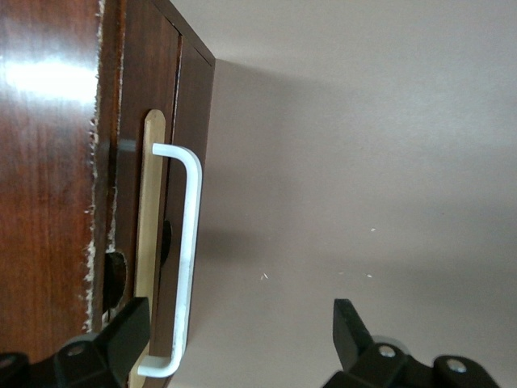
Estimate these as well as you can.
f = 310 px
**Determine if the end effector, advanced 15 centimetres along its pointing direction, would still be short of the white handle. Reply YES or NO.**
NO.

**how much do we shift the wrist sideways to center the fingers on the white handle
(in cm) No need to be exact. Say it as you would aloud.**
Left by seven centimetres.

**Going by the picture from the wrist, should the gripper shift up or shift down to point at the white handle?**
Down.

